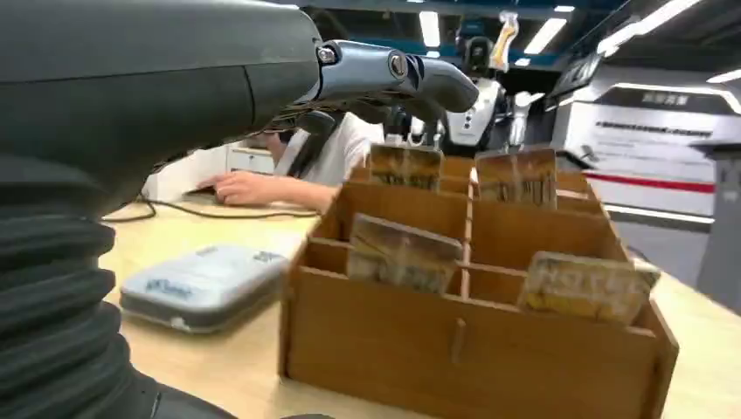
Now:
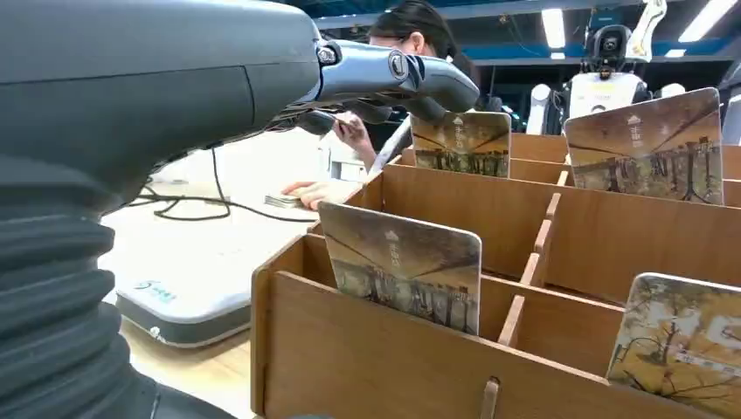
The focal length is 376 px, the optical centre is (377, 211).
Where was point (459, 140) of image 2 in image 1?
[405, 165]
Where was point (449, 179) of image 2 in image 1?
[396, 192]
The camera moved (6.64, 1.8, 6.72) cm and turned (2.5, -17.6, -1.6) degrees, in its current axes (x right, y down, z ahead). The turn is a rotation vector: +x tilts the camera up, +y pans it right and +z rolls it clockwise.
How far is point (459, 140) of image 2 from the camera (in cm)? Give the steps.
In image 1: (405, 165)
Lens distortion: small
Without the rotation = (405, 165) rotated by (-2.5, 17.6, 1.6) degrees = (529, 181)
Parallax in x = 529 - 459 = 70 px
Pixels from centre = 529 - 377 = 152 px
Depth = (focal length * move right - pixels from centre * move ahead) / parallax = (376 * 6.64 - 152 * 6.72) / 70 = (2496.64 - 1021.44) / 70 = 1475.2 / 70 = 21.1 cm
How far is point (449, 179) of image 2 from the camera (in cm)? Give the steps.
In image 1: (396, 192)
Lens distortion: small
Without the rotation = (396, 192) rotated by (-2.5, 17.6, 1.6) degrees = (518, 210)
Parallax in x = 518 - 449 = 69 px
Pixels from centre = 518 - 377 = 141 px
Depth = (focal length * move right - pixels from centre * move ahead) / parallax = (376 * 6.64 - 141 * 6.72) / 69 = (2496.64 - 947.52) / 69 = 1549.12 / 69 = 22.5 cm
